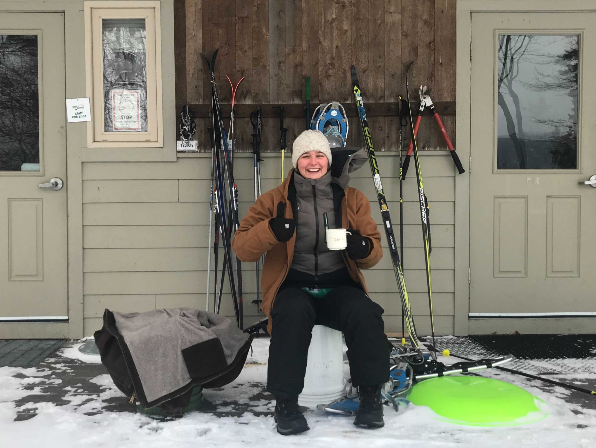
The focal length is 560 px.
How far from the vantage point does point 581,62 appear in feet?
12.4

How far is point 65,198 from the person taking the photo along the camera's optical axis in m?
3.66

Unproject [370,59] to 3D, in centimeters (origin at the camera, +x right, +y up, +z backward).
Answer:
(47, 107, -366)

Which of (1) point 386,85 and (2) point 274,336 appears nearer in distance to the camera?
(2) point 274,336

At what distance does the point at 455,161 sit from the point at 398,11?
3.40 feet

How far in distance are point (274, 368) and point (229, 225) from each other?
56.4 inches

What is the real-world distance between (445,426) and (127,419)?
4.35 feet

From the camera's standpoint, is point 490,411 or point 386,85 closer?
point 490,411

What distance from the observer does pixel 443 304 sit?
12.3 ft

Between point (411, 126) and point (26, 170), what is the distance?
2.52 m

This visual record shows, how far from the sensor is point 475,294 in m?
3.80

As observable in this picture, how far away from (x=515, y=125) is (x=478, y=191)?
508 mm

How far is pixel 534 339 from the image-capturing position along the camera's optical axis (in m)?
3.68

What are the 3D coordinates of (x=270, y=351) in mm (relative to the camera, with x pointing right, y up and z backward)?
(-112, -520, -2311)

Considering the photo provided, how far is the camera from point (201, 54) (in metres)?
3.60

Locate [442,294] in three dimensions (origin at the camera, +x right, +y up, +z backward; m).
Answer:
(0.96, -0.47, -3.76)

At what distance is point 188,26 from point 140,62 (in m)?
0.39

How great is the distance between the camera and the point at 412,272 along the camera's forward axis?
373 centimetres

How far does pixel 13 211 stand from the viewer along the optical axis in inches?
144

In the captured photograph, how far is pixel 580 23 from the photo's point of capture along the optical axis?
12.2 ft

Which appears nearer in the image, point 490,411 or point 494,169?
point 490,411
